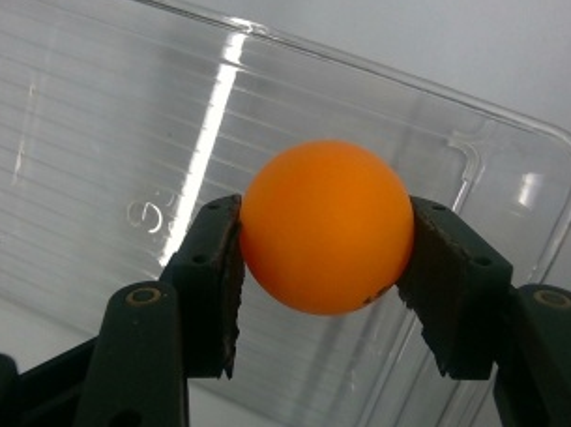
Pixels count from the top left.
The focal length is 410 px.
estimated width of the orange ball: 0.034 metres.
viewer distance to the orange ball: 0.074 metres.
